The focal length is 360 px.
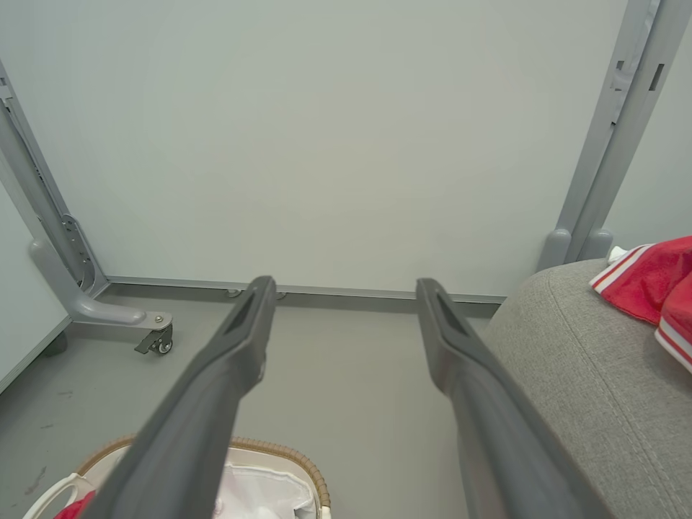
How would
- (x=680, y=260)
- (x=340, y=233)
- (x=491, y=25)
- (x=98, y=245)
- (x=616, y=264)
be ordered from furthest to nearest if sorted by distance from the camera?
(x=98, y=245) > (x=340, y=233) > (x=491, y=25) > (x=616, y=264) > (x=680, y=260)

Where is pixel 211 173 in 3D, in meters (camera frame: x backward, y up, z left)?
(-0.628, 0.156, 0.243)

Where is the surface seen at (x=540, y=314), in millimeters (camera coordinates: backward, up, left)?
(-346, -54, -189)

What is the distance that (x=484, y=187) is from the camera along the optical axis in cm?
59.7

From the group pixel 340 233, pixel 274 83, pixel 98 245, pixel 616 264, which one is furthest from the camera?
pixel 98 245

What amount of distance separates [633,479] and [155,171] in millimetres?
740

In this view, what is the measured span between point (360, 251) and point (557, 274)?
1.220 ft

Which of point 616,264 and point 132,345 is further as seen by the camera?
point 132,345

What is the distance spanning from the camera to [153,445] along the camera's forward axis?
5.9cm

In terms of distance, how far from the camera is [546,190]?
1.935 ft

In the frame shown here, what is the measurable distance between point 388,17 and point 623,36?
31.5cm

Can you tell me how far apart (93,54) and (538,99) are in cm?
68.6

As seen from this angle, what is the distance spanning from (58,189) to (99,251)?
15.3 cm

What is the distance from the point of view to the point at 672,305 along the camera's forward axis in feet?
0.779

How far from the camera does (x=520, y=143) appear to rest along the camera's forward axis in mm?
552

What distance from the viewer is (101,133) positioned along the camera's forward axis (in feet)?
1.976

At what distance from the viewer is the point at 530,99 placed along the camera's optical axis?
51.7cm

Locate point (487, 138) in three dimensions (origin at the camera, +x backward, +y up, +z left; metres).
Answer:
(-0.553, 0.188, -0.220)

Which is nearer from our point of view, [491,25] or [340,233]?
[491,25]

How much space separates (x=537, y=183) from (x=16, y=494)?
0.946m

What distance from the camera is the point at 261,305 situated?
0.313ft

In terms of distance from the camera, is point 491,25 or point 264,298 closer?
point 264,298

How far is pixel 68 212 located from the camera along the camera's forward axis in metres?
0.705
